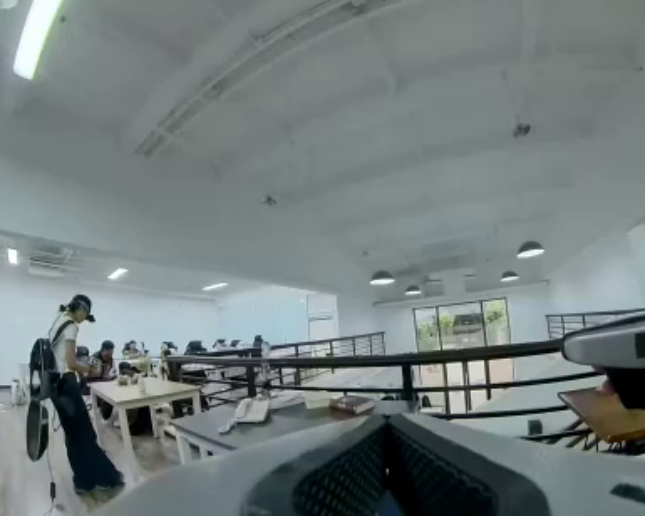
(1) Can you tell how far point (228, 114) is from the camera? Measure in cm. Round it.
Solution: Approx. 286 centimeters
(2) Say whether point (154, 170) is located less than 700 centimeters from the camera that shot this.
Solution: Yes
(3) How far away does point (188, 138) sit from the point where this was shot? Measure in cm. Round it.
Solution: Approx. 313 centimeters
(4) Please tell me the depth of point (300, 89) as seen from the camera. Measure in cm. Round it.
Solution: Approx. 259 centimeters
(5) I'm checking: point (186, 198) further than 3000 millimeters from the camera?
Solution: Yes
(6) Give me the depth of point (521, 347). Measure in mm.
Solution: Approx. 1092 millimeters
